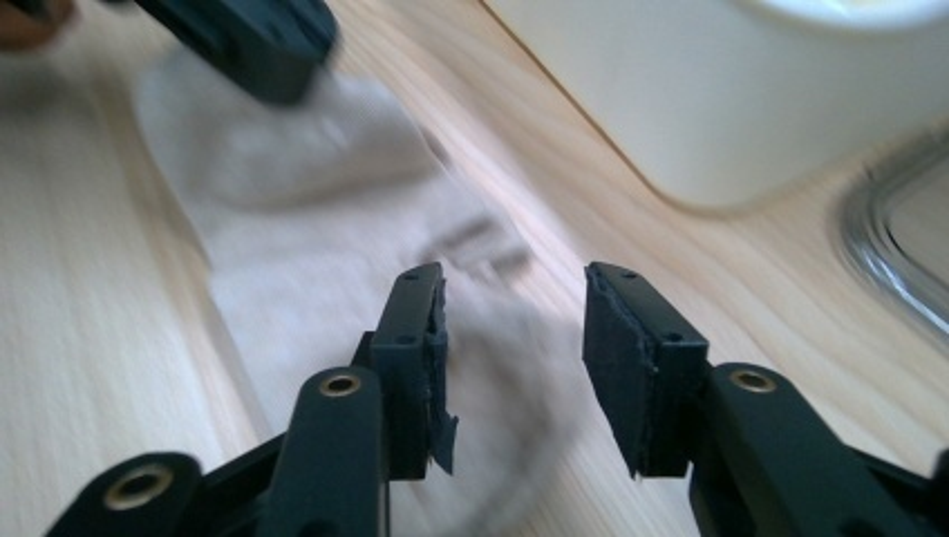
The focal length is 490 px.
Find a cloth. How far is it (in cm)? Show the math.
Position in the image: (327, 200)
Edges: (235, 357), (481, 199)
Apparent size = √((481 - 235)² + (357 - 199)²) = 292 px
Actual size ≈ 9.3 cm
Depth = focal length · actual size / apparent size = 490 · 9.3 / 292 = 15.6 cm
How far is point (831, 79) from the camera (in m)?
0.12
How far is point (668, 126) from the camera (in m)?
0.15
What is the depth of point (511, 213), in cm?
17.1
